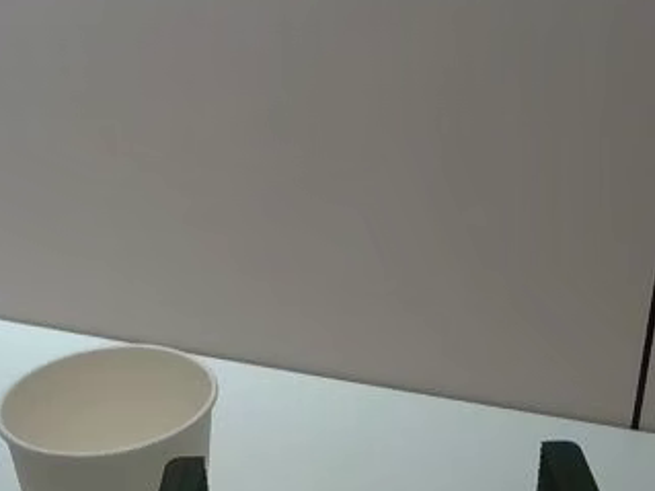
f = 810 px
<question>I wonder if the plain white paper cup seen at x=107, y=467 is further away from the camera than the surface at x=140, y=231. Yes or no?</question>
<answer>no</answer>
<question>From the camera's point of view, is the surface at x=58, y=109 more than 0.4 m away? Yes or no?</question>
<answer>yes</answer>
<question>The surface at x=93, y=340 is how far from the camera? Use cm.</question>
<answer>approx. 61.9 cm</answer>
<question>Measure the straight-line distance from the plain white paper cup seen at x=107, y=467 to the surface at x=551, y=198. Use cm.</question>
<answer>approx. 29.7 cm</answer>
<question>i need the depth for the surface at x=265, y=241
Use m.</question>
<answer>approx. 0.551 m</answer>
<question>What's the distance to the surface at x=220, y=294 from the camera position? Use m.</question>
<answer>approx. 0.579 m</answer>
